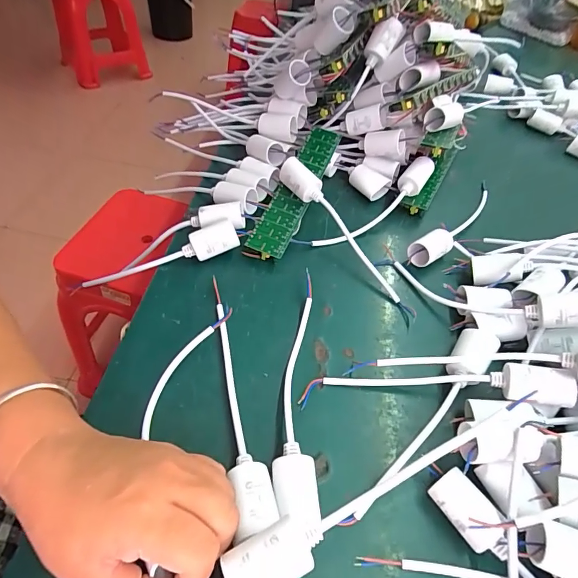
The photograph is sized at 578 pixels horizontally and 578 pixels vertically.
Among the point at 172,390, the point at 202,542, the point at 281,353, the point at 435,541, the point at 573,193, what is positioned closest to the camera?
the point at 202,542

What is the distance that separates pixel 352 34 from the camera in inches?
17.85

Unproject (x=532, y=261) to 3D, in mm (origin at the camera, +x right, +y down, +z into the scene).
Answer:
(232, -27, 384)

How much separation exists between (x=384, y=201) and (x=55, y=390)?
389 mm

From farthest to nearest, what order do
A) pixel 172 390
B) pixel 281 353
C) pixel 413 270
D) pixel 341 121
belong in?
pixel 341 121
pixel 413 270
pixel 281 353
pixel 172 390

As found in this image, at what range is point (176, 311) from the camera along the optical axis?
35.3cm

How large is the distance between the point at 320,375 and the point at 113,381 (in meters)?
0.163

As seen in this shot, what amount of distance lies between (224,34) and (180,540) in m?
0.729

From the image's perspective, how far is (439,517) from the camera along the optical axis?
272 millimetres

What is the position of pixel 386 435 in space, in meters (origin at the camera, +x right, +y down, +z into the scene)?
(0.074, 0.112, 0.304)

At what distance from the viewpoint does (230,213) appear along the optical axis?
394 millimetres

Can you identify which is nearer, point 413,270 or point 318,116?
point 413,270

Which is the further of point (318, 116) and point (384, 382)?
point (318, 116)

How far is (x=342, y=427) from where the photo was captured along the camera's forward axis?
30.4 centimetres

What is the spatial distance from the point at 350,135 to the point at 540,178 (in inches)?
12.04

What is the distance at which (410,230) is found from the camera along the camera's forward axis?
17.86 inches

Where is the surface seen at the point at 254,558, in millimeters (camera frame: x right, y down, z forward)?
(-18, 136, 201)

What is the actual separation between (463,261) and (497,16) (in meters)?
0.888

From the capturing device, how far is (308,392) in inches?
12.41

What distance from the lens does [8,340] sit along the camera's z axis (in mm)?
273

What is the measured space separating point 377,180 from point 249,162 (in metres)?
0.153

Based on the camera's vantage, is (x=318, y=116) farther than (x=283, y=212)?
Yes

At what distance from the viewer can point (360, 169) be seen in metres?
0.487
